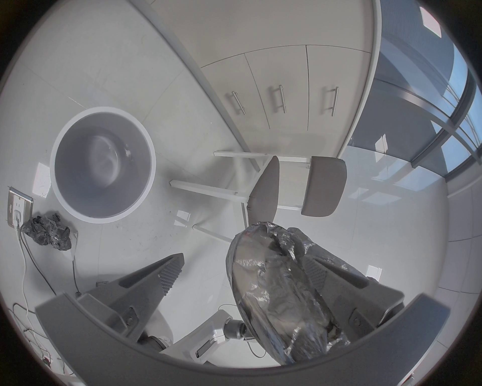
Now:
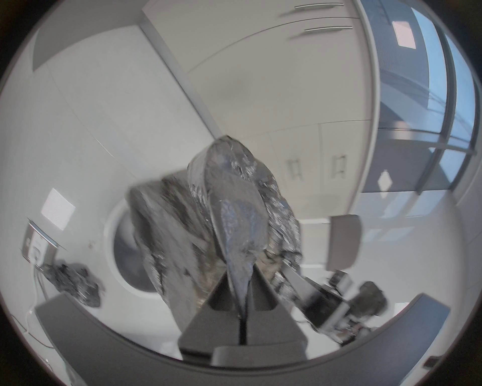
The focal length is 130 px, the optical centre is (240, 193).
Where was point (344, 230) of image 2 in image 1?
[325, 174]
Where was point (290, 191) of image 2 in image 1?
[272, 126]
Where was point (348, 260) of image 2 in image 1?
[327, 209]
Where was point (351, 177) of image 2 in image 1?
[342, 118]
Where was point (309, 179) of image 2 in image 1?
[294, 113]
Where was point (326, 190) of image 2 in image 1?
[312, 128]
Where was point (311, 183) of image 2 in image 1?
[296, 119]
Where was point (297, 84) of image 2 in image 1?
out of view
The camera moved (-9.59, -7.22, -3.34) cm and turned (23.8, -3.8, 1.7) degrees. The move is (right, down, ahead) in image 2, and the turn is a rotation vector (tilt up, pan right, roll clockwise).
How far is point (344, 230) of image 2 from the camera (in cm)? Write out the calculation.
Same point in image 1: (325, 174)
Lens distortion: too large to triangulate
Depth ≈ 56.9 cm
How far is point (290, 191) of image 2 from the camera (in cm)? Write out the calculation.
Same point in image 1: (272, 126)
Lens distortion: too large to triangulate
Depth ≈ 82.2 cm
